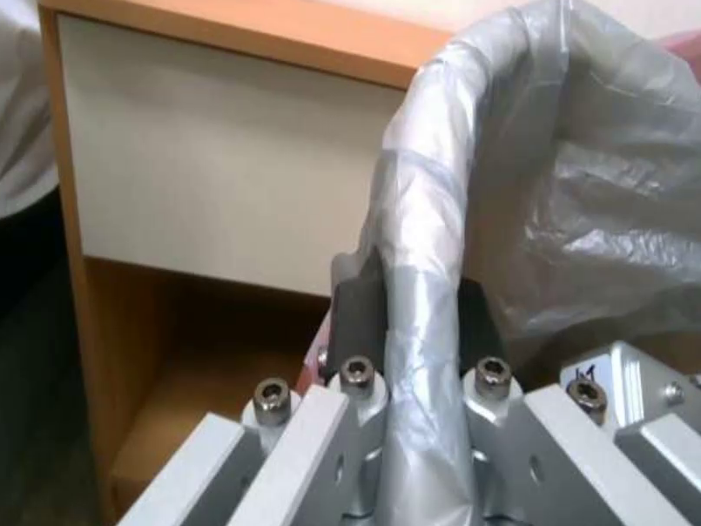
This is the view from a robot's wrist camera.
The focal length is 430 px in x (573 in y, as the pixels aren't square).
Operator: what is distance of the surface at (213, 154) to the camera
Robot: ~34 centimetres
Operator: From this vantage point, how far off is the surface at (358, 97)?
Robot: ~32 centimetres
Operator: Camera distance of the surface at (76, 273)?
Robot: ~38 centimetres
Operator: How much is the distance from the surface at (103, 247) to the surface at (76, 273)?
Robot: ~4 centimetres
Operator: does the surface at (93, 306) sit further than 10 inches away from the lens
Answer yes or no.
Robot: Yes
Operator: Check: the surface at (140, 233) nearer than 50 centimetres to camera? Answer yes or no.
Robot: Yes
